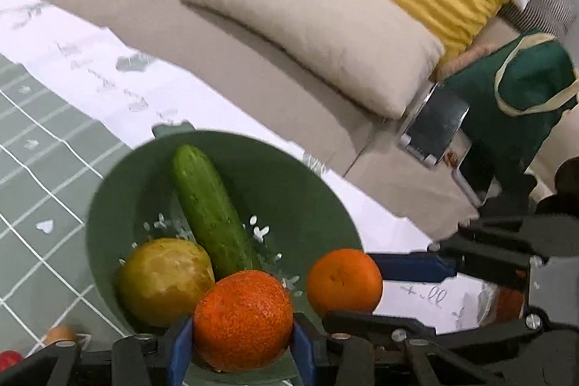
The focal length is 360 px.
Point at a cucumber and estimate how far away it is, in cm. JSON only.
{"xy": [213, 218], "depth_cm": 25.8}
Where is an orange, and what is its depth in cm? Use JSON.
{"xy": [344, 281], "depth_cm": 17.7}
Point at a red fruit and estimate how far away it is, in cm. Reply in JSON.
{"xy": [6, 355], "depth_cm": 19.6}
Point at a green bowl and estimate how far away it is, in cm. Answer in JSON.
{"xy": [301, 220], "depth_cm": 30.6}
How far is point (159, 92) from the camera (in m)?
0.408
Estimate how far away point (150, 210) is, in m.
0.294
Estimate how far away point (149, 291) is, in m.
0.222
